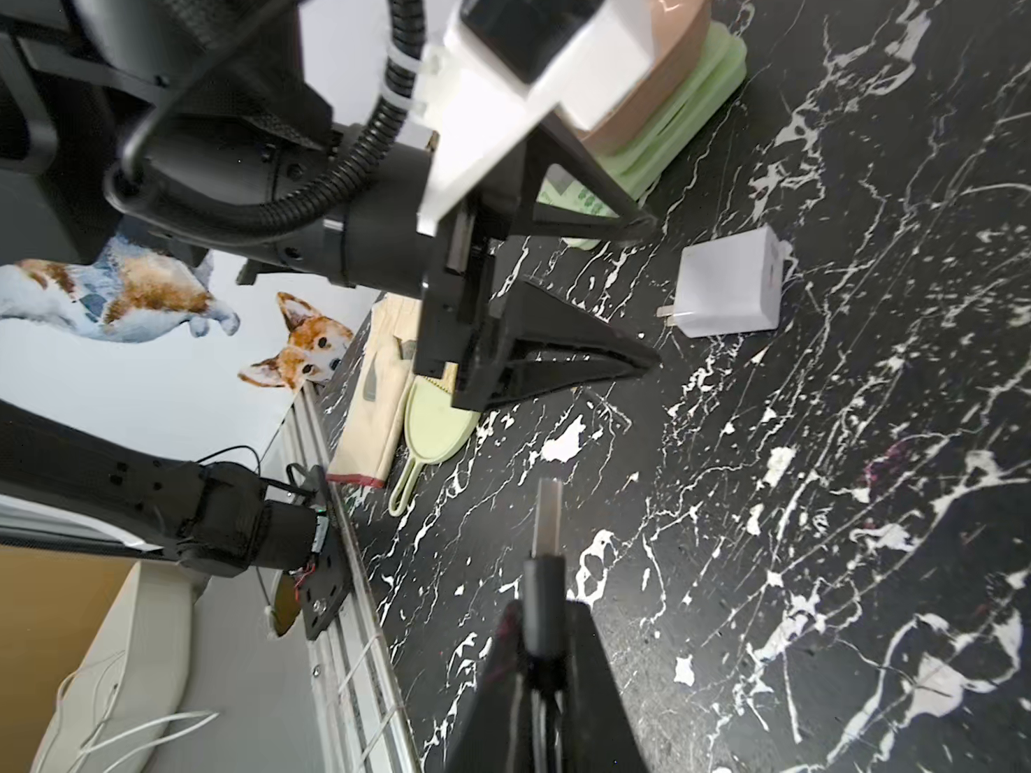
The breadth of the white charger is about 57 mm.
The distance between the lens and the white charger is 260 mm.
